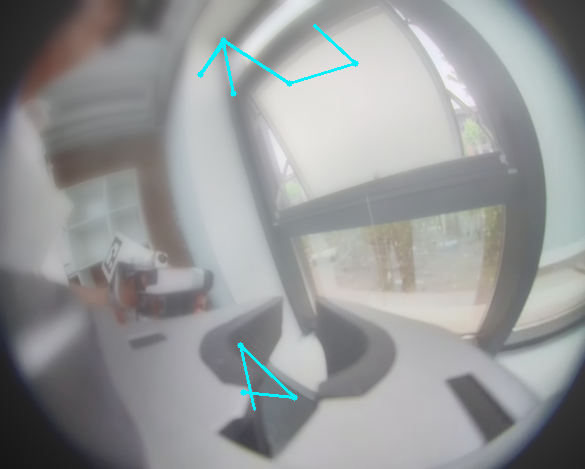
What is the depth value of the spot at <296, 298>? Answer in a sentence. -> Its depth is about 70.3 cm.
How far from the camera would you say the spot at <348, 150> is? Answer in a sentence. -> The camera is 58.1 cm from the spot at <348, 150>.
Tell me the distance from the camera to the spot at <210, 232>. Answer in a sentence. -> The spot at <210, 232> sits about 46.6 cm away.
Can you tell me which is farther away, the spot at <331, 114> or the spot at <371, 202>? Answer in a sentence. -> The spot at <331, 114> lies farther out.
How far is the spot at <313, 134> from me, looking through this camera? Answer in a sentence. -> I'd estimate 61.5 cm.
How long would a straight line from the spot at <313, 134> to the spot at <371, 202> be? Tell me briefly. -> Around 50.2 cm, point to point.
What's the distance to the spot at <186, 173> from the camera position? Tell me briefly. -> Looks like 46.4 cm.
